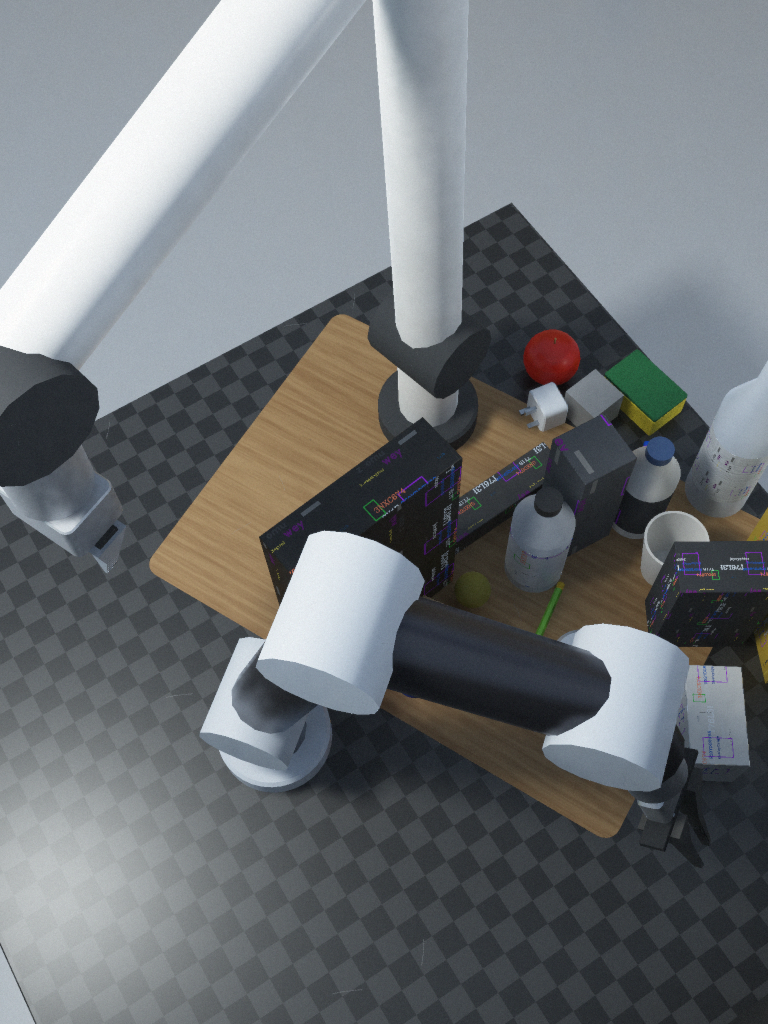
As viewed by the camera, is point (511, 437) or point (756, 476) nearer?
point (756, 476)

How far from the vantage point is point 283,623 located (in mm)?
813

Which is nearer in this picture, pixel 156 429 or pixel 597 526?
pixel 597 526

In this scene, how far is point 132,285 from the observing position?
771 mm

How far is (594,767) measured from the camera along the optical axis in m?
0.910

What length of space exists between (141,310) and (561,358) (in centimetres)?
116.1

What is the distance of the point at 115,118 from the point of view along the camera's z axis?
8.328ft

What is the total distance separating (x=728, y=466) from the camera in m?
1.278

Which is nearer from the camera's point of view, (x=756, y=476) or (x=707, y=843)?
(x=707, y=843)

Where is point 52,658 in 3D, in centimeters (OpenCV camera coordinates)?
(-38.8, 17.1, 132.9)

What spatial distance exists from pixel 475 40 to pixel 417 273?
1.719 m

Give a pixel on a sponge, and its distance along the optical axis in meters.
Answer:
(646, 392), 1.420 meters

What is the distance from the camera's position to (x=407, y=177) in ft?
3.300

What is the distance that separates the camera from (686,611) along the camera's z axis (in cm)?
121.0

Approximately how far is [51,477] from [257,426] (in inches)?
24.30

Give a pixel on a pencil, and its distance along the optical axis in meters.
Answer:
(550, 608), 1.331 meters

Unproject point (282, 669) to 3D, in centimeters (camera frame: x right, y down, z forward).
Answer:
(-7.3, 11.3, 81.6)

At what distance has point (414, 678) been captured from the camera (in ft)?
2.746

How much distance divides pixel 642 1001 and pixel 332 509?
0.596 m
